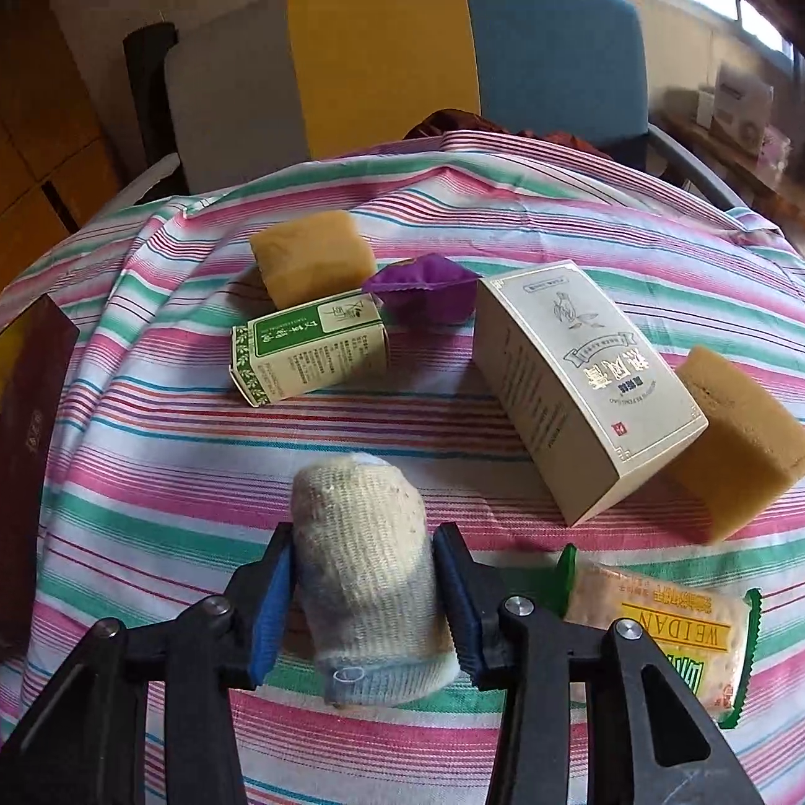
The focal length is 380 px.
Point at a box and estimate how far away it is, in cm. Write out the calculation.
Position in the image: (306, 347)
Endpoints: (230, 368), (383, 327)
Size in pixels = √((383 − 230)² + (368 − 327)²) = 158 px
Real size ≈ 7.1 cm
Depth = focal length × real size / size in pixels = 380 × 7.1 / 158 = 17.1 cm
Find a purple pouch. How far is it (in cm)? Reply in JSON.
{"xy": [430, 289], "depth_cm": 15.7}
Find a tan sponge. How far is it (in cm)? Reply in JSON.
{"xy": [317, 256], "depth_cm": 19.0}
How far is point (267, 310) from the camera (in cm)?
22.5
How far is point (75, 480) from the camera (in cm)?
16.3
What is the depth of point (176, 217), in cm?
31.0
